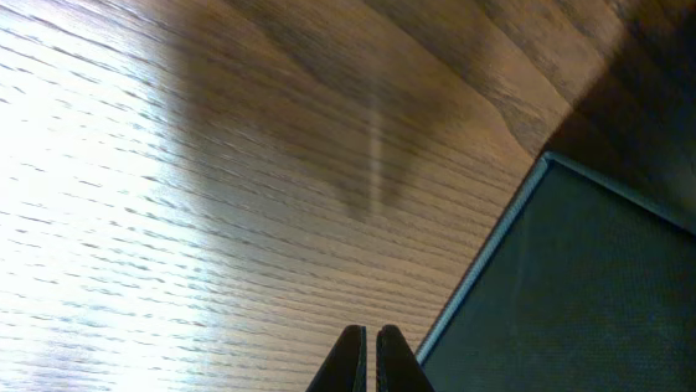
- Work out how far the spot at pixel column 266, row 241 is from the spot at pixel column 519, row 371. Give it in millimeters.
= 85
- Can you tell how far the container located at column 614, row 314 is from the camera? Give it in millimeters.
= 99
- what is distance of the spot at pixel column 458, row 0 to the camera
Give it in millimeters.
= 94
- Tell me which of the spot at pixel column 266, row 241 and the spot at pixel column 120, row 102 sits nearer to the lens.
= spot at pixel column 120, row 102
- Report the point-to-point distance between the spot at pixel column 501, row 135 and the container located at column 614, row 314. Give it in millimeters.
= 56
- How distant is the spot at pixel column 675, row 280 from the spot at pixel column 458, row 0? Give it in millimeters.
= 83
